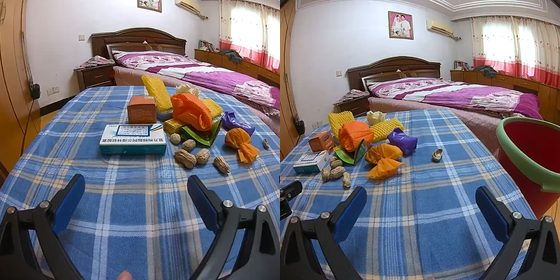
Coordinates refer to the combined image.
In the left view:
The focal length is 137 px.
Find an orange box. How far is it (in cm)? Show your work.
Location: (141, 109)
Edges: (127, 110), (156, 109)
Size in pixels = √((156 - 127)² + (110 - 109)²) = 29 px
Physical size ≈ 4.4 cm
Distance = focal length · physical size / size in pixels = 137 · 4.4 / 29 = 20.8 cm
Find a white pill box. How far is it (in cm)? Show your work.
Location: (133, 139)
Edges: (100, 140), (165, 138)
Size in pixels = √((165 - 100)² + (140 - 138)²) = 65 px
Physical size ≈ 9.0 cm
Distance = focal length · physical size / size in pixels = 137 · 9.0 / 65 = 19.0 cm
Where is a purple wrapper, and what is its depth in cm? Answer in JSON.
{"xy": [236, 122], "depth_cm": 22.0}
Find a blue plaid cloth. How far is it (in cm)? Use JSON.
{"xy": [134, 191], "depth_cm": 14.2}
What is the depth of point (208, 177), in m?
0.151
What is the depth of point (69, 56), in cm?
145.5
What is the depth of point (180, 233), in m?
0.100
